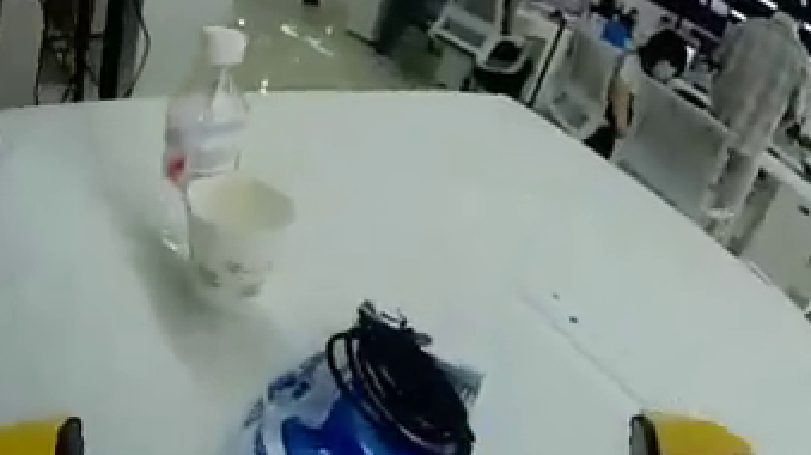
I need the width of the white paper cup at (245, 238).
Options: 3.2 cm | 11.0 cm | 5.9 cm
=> 5.9 cm
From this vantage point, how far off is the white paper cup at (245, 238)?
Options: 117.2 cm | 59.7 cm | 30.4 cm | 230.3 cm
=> 30.4 cm
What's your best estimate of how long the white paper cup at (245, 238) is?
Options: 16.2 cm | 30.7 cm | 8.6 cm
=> 8.6 cm
